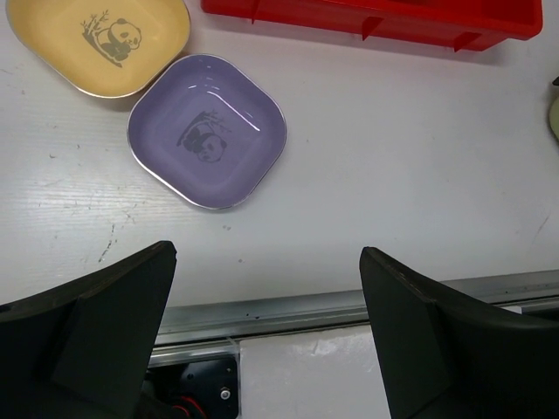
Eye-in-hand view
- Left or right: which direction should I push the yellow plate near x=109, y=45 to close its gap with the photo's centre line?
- right
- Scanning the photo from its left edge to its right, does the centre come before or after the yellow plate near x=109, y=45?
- after
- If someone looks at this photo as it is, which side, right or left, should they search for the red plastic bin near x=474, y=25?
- right
